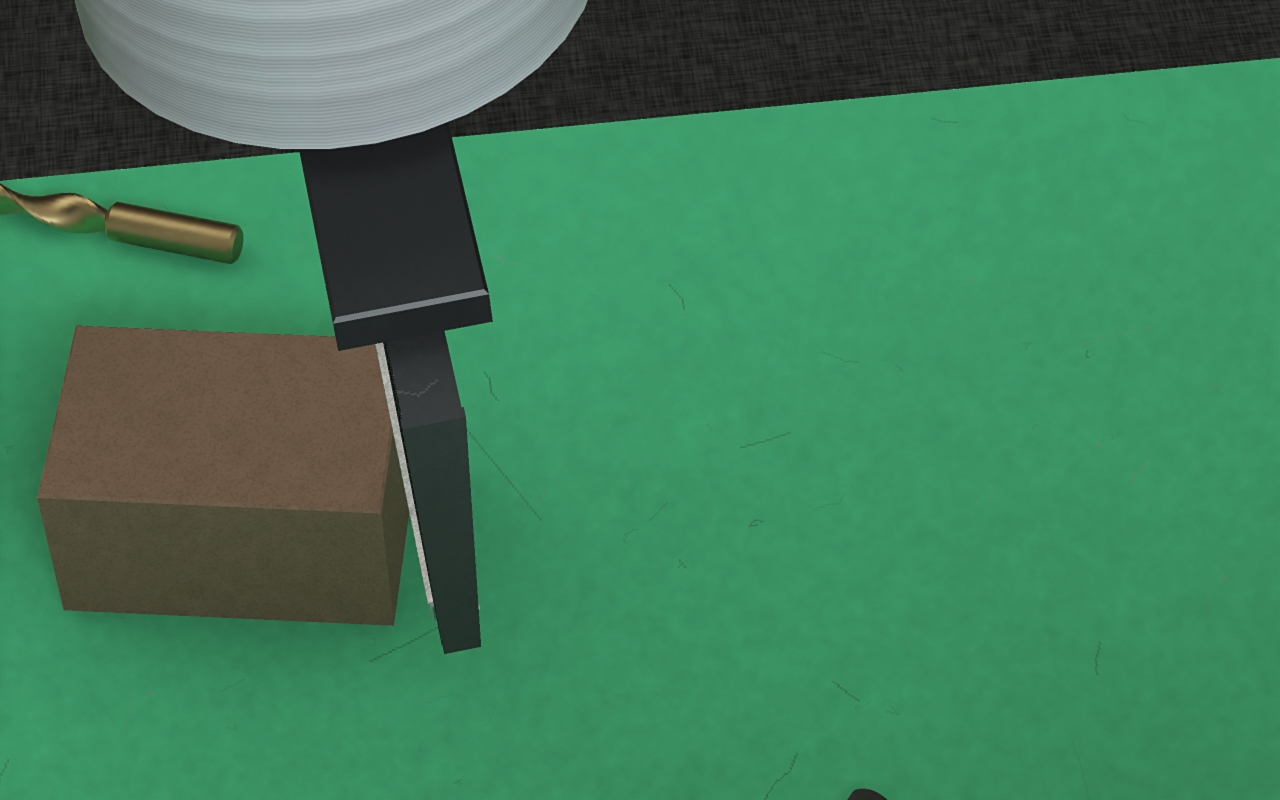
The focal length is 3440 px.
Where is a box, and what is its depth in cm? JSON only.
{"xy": [224, 478], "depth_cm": 89.4}
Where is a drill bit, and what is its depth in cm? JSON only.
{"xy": [131, 224], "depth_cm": 100.7}
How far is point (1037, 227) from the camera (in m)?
1.02
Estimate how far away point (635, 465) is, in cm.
96.1
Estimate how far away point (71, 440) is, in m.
0.90
